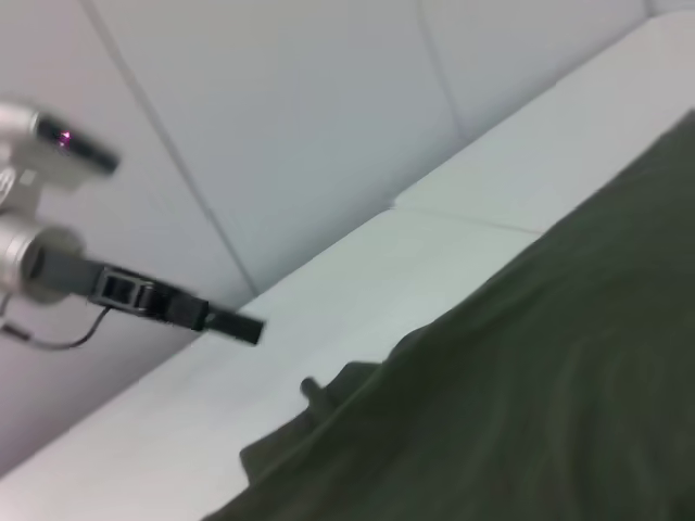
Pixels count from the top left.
From where this photo was taken, how far away is the surface at (576,53) (centimetres)?
101.7 centimetres
Which is the far one, the surface at (5,38) or the surface at (320,144)?
the surface at (320,144)
Where along the depth axis is the surface at (213,125), counting from the camera (centimetres)?
81.9 centimetres
What distance separates the surface at (148,402) from the camera (centimetres)?
72.4 centimetres
Say the depth of the surface at (136,475). In centimetres, please.
60.5 centimetres
Give me the depth of the surface at (367,258). In centimetres, please.
78.4 centimetres
